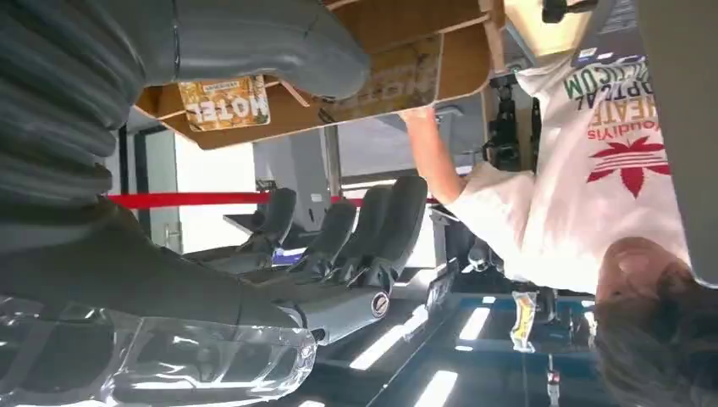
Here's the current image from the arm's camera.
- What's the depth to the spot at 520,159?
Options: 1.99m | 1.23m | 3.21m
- 1.99m
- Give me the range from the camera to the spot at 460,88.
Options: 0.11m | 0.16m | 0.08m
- 0.16m
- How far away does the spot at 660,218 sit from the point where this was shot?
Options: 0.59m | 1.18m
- 0.59m
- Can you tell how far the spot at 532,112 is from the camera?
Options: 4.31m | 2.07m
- 2.07m
